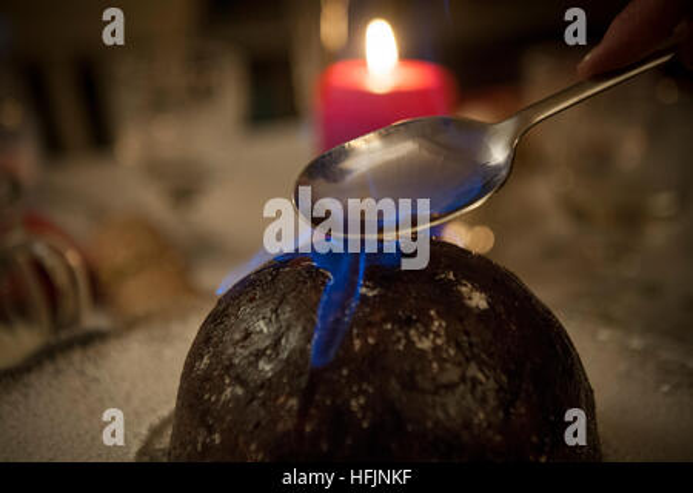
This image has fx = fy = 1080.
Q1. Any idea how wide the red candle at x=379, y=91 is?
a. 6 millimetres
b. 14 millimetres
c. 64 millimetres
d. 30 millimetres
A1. c

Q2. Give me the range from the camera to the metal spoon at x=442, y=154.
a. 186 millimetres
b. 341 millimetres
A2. b

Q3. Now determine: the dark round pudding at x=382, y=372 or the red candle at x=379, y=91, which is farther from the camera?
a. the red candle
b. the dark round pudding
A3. a

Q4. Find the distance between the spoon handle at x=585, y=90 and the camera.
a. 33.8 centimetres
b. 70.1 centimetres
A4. a

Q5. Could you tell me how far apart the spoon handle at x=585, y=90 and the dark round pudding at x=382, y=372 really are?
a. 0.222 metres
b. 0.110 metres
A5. b

